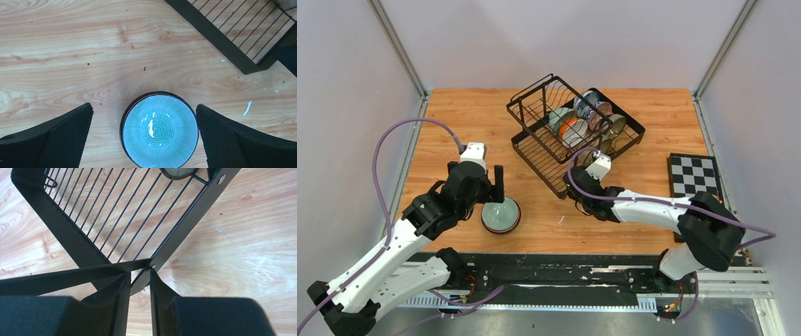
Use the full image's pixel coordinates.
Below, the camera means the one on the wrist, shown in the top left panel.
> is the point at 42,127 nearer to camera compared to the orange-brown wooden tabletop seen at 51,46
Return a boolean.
true
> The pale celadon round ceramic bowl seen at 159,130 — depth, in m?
0.281 m
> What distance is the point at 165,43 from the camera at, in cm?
35.3 cm
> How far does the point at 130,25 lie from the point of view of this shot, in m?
0.352 m
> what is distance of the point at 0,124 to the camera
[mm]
316 mm
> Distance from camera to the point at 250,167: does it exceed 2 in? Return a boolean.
true
